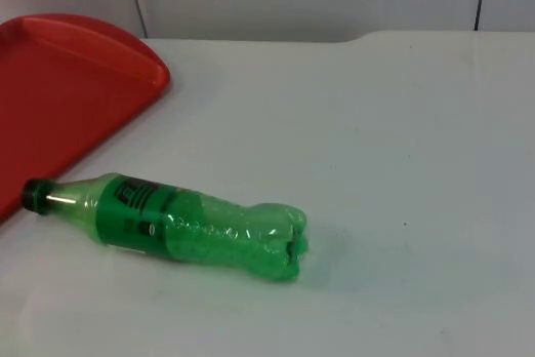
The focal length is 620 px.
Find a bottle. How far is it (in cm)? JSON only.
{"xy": [169, 222], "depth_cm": 46.7}
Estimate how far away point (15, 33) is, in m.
0.731
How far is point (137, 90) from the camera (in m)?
0.662
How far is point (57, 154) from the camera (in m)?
0.600
